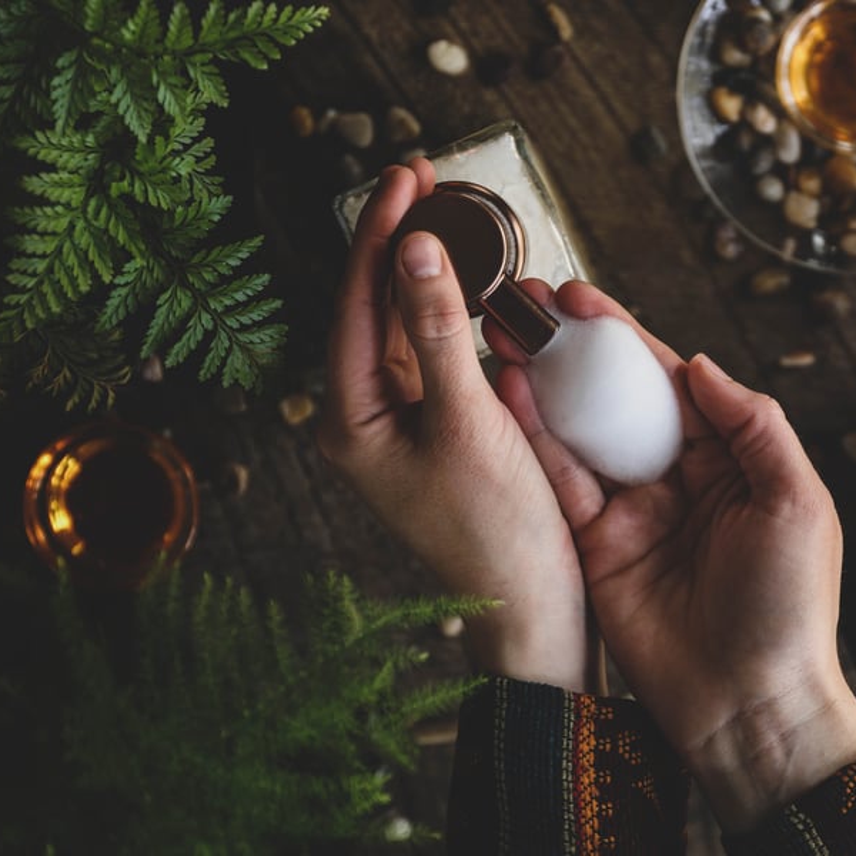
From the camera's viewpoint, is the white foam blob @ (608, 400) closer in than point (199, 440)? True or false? True.
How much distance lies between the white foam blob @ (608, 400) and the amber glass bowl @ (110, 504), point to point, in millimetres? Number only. 206
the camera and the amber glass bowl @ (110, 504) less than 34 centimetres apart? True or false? False.
